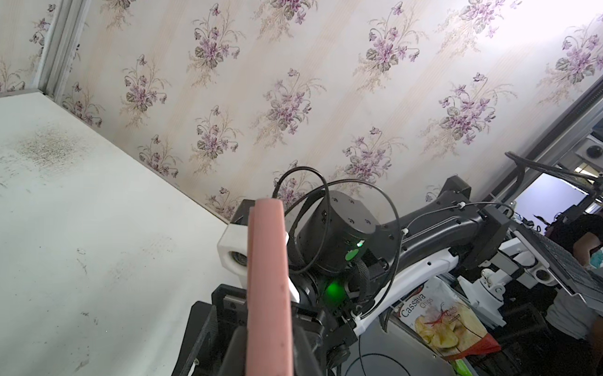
Looking through the camera, the spot at pixel (409, 250) is about 43 centimeters away.
Checking the spot at pixel (487, 284) against the spot at pixel (57, 97), the one with less depth is the spot at pixel (57, 97).
In camera coordinates, the spot at pixel (37, 370) has a depth of 34 centimeters.
Measured from the camera, the spot at pixel (198, 214) is 72 centimeters away.
The z-distance from the camera to the spot at pixel (506, 84) is 70 centimeters.
The camera is separated from the spot at pixel (111, 353) by 40 centimeters.
